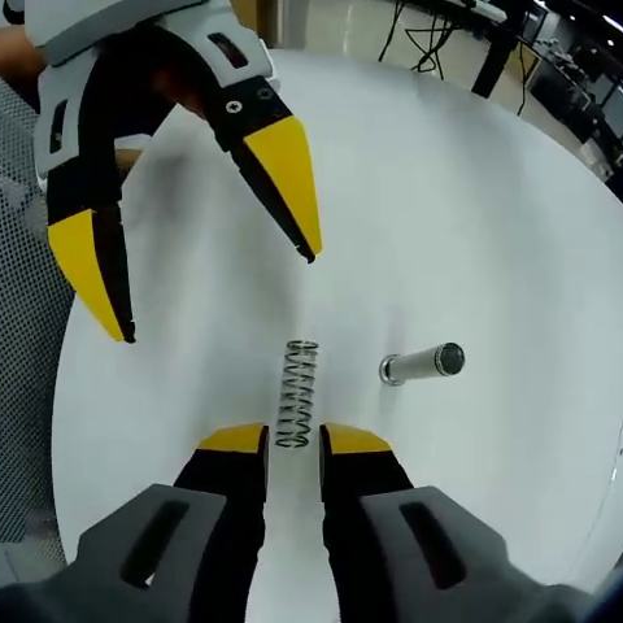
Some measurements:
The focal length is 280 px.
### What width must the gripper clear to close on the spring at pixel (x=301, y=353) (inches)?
0.6 inches

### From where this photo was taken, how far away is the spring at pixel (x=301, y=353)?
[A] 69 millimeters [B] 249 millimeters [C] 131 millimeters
[C]

